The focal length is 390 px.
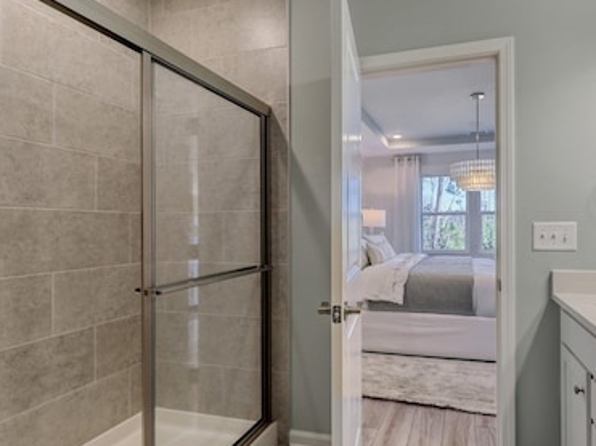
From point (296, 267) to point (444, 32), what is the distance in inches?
55.8

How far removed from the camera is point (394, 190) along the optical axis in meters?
6.81

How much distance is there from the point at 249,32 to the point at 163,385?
1.83 m

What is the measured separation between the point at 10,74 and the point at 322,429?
2.20 m

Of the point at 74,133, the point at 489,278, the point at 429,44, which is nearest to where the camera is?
the point at 429,44

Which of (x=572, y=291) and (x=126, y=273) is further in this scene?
(x=126, y=273)

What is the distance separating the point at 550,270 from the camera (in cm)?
158

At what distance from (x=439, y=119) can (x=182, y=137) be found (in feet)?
13.9

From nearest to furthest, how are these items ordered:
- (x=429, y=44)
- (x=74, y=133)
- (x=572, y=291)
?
(x=572, y=291) → (x=429, y=44) → (x=74, y=133)

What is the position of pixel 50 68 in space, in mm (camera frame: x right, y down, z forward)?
(-1110, -725, 2050)

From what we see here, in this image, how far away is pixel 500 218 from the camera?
166 centimetres

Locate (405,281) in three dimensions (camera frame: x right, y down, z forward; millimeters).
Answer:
(1015, 536, 3407)

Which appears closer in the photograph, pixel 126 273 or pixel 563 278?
pixel 563 278

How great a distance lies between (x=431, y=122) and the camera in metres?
5.19

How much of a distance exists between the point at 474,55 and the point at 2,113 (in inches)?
81.6

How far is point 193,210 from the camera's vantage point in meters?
1.81

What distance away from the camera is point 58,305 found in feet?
6.76

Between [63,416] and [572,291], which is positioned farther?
[63,416]

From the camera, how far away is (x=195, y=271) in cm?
180

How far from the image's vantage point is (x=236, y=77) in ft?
7.48

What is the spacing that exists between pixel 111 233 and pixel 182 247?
774 mm

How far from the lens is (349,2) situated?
6.51 ft

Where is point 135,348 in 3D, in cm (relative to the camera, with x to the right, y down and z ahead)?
(-89, 73, 246)
